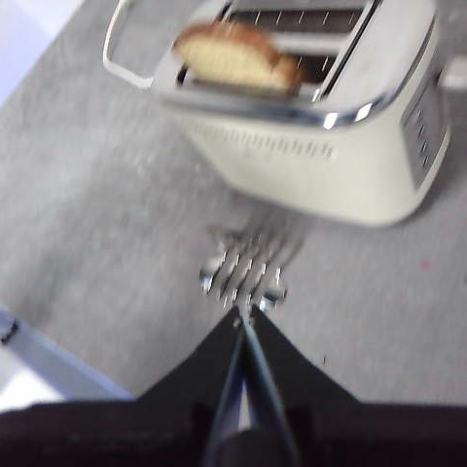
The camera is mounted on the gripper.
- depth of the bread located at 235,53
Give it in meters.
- Approximately 0.344 meters.
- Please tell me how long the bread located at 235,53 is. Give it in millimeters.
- Approximately 106 millimeters.
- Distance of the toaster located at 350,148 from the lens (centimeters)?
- Approximately 33.8 centimeters.
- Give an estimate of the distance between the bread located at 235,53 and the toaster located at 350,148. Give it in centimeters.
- Approximately 11.6 centimeters.
